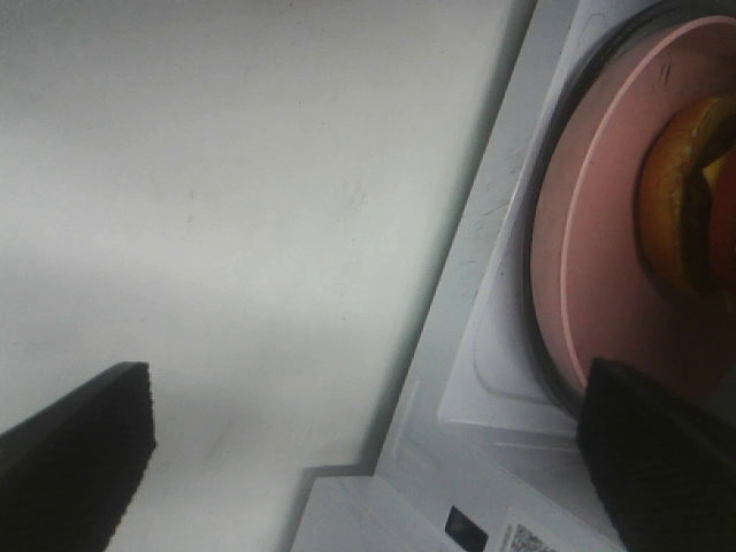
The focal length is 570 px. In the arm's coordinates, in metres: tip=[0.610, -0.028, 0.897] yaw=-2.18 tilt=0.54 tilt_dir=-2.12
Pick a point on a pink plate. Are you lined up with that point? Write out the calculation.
Pink plate: at (599, 305)
Where the gripper would land: (181, 230)
Error right in the image ≈ 0.202 m
Error up in the image ≈ -0.058 m
Image right, in the arm's axes = (cos(yaw), sin(yaw)) = (cos(-2.18), sin(-2.18)) = (-0.572, -0.820)
Image up, in the arm's axes = (-sin(yaw), cos(yaw)) = (0.820, -0.572)
Move = error right × image right + error up × image up = 0.202 × (-0.572, -0.820) + (-0.058) × (0.820, -0.572) = (-0.163, -0.132) m
New position = tip + move = (0.610, -0.028) + (-0.163, -0.132) = (0.447, -0.160) m
Distance to move = √((-0.163)² + (-0.132)²) = 0.210 m
Lined up (within 0.02 m)? 0.210 ≥ 0.02, so no
